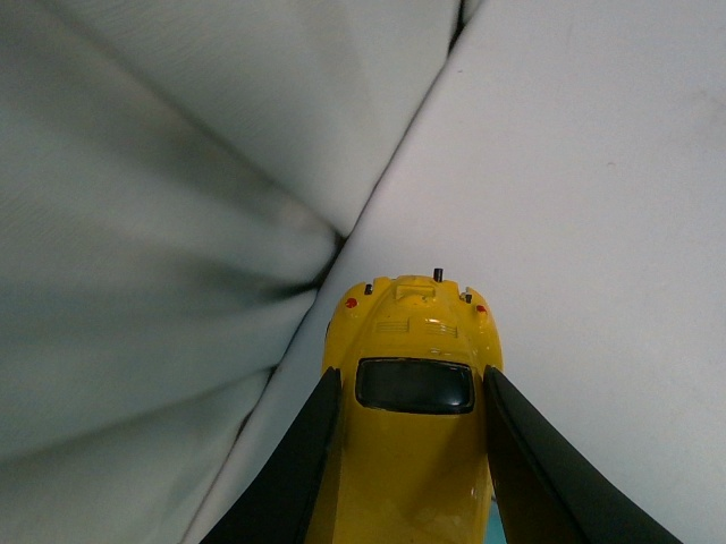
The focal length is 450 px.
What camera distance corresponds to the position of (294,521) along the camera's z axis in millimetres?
60

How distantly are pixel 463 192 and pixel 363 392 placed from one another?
8.69 inches

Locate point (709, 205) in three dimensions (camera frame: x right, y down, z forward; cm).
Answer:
(19.2, -4.0, 24.8)

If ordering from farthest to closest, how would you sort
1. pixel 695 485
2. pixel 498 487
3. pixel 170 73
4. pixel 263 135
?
1. pixel 695 485
2. pixel 263 135
3. pixel 170 73
4. pixel 498 487

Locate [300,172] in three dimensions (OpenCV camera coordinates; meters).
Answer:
(-0.027, -0.046, 0.198)

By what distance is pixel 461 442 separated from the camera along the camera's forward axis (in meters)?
0.09

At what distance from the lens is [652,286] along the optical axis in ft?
0.82

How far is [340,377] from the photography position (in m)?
0.10

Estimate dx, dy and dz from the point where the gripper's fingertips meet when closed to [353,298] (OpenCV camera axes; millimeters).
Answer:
(-11, -17, 7)

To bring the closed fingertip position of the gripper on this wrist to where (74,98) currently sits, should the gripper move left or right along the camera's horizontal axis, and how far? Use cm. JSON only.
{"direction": "left", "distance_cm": 7.5}

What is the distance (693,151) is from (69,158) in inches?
11.81

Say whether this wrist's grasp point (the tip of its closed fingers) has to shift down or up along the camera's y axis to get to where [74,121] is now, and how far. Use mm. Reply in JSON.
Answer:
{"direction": "up", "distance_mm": 58}

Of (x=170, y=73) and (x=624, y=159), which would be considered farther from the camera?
(x=624, y=159)

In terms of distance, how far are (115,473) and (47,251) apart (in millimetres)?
111

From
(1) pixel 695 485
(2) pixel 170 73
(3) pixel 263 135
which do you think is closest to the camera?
(2) pixel 170 73

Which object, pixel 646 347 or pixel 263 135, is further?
pixel 646 347

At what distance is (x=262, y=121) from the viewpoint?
0.495 ft

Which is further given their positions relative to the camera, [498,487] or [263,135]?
[263,135]

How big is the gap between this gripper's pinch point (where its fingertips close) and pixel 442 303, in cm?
1.8

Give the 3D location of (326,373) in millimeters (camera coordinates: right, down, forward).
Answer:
(-8, 20, 95)

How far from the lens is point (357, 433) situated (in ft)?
0.29

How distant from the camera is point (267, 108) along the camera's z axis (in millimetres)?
148

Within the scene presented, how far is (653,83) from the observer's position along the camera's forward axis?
265 mm

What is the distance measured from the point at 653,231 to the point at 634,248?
0.55 inches

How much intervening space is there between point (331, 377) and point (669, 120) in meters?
0.27

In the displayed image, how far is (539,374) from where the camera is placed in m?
0.26

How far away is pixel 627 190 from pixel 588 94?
6.5 centimetres
